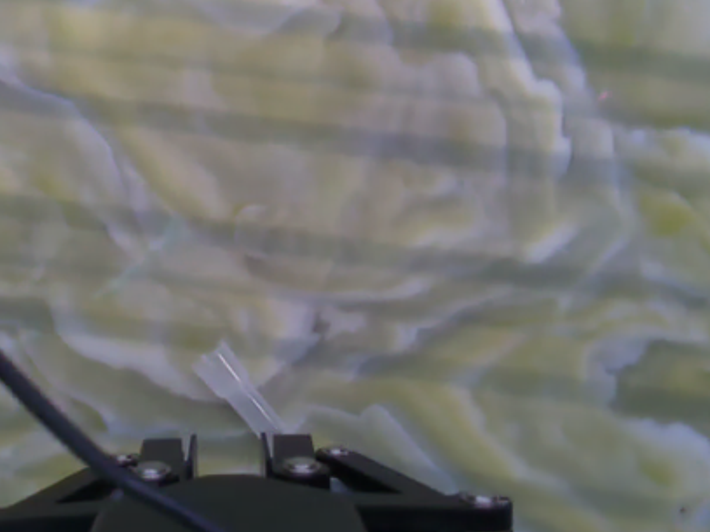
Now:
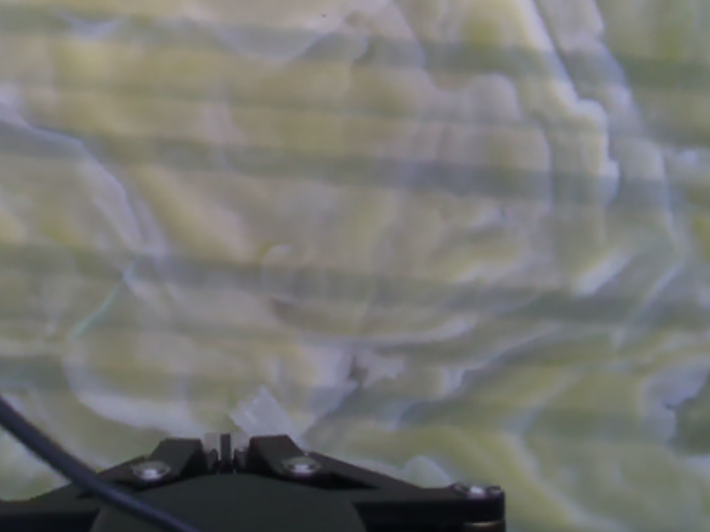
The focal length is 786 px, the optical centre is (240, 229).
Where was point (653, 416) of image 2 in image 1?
[594, 379]
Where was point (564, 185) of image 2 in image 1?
[518, 159]
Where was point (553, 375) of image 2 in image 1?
[502, 336]
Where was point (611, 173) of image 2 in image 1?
[563, 149]
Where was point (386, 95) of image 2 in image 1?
[356, 68]
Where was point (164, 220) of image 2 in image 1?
[146, 178]
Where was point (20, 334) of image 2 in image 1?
[9, 278]
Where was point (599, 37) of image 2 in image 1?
[556, 21]
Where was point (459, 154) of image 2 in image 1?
[422, 126]
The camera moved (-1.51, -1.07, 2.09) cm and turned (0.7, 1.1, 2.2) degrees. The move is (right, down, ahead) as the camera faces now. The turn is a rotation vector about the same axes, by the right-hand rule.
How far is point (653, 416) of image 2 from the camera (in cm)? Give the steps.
Match in image 1: (594, 379)
Lens distortion: small
Corrected for the turn = (594, 379) rotated by (-0.7, -1.1, -2.2) degrees = (582, 374)
Parallax in x = 582 − 653 = -71 px
Pixels from centre = 582 − 240 = 342 px
Depth = (focal length × move right − pixels from centre × move ahead) / parallax = (786 × (-1.51) − 342 × 2.09) / (-71) = (-1186.86 − 714.78) / (-71) = -1901.64 / (-71) = 26.8 cm
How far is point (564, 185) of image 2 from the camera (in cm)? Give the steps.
Match in image 1: (518, 159)
Lens distortion: small
Corrected for the turn = (518, 159) rotated by (-0.7, -1.1, -2.2) degrees = (498, 159)
Parallax in x = 498 − 564 = -66 px
Pixels from centre = 498 − 240 = 258 px
Depth = (focal length × move right − pixels from centre × move ahead) / parallax = (786 × (-1.51) − 258 × 2.09) / (-66) = (-1186.86 − 539.22) / (-66) = -1726.08 / (-66) = 26.2 cm
